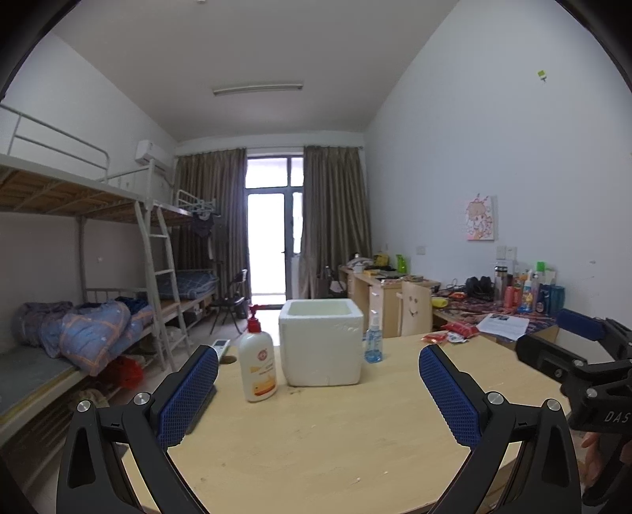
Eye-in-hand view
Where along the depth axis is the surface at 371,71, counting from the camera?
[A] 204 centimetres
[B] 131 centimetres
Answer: A
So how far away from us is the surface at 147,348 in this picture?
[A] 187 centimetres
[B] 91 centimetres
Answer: A
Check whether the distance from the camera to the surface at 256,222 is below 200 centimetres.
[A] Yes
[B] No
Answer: B
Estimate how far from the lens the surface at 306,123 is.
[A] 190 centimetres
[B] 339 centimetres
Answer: B
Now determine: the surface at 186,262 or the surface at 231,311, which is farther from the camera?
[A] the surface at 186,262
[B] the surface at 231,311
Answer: A
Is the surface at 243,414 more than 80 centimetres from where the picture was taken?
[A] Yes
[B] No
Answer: B
